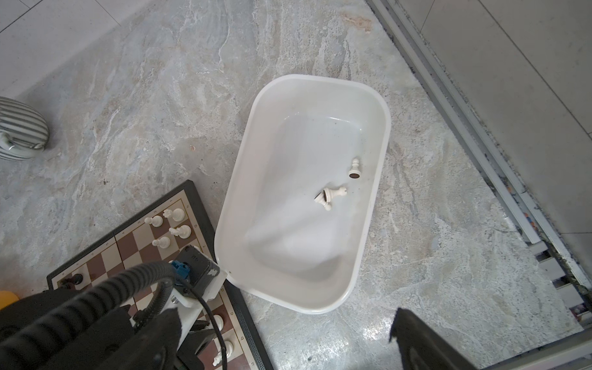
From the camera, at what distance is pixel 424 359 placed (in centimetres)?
7.1

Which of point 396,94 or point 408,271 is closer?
point 408,271

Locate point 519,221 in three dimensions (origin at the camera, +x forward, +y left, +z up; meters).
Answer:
(0.282, -0.276, -0.042)

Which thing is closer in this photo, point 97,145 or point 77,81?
point 97,145

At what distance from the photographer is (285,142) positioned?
328 mm

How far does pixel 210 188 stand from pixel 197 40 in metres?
0.26

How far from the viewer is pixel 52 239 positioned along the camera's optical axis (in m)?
0.36

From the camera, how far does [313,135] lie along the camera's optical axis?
32.3 cm

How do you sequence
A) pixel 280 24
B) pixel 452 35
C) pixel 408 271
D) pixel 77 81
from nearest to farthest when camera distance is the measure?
pixel 408 271, pixel 452 35, pixel 280 24, pixel 77 81

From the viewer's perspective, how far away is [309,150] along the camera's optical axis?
0.32 meters

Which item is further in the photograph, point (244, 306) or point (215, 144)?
point (215, 144)

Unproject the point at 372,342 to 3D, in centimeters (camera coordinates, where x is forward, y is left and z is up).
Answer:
(26.2, -9.3, -18.1)

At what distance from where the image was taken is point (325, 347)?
0.878ft

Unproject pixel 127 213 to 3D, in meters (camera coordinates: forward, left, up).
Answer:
(0.350, 0.284, -0.044)

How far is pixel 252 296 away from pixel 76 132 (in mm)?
444

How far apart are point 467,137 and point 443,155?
49mm

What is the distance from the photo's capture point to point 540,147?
280mm

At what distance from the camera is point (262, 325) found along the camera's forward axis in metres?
0.28

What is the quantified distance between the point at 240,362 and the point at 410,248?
0.26 metres

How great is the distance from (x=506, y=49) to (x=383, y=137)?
0.18 meters

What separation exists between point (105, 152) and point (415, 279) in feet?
1.74

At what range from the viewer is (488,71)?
0.30 meters

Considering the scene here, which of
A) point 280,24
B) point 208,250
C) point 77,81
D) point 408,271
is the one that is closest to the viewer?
point 408,271
